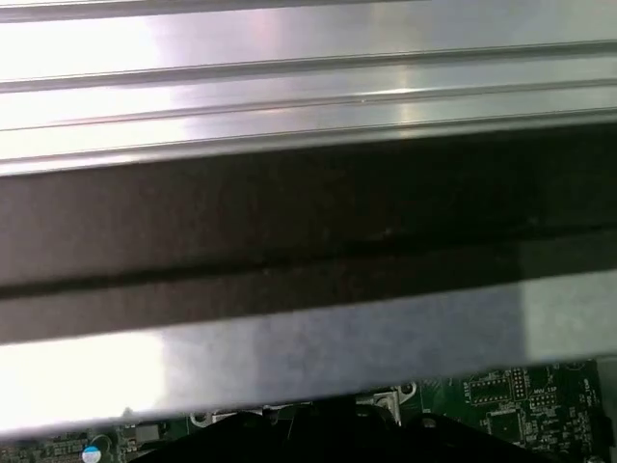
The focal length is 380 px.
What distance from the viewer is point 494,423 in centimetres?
17.9

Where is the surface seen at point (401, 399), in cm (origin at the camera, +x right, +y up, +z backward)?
(4.4, -7.6, -17.6)

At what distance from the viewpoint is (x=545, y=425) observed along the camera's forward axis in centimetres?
18.0

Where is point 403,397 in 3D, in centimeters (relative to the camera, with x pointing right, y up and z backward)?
(4.5, -7.5, -17.6)

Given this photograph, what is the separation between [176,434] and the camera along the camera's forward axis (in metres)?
0.168

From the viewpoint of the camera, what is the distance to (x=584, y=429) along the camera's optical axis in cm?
18.2

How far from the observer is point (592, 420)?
0.182 meters

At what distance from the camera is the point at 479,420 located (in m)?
0.178

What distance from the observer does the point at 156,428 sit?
163 mm

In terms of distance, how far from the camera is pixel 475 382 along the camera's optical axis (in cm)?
17.9

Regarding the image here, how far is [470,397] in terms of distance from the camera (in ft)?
0.586
